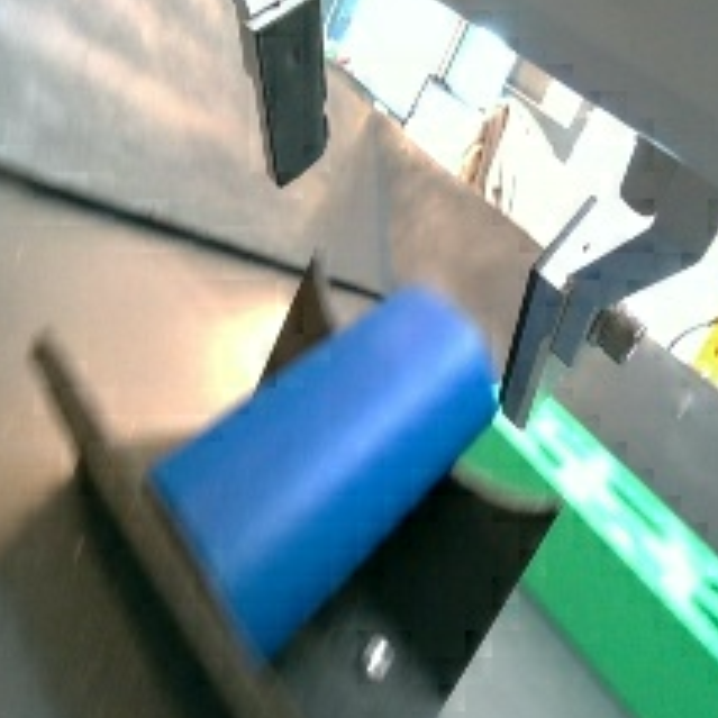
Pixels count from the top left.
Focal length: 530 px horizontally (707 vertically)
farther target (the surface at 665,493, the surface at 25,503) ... the surface at 665,493
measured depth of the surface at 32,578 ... 14 cm
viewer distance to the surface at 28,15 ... 30 cm
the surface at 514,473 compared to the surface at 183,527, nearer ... the surface at 183,527
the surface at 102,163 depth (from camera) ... 33 cm
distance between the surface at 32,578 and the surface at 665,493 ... 55 cm
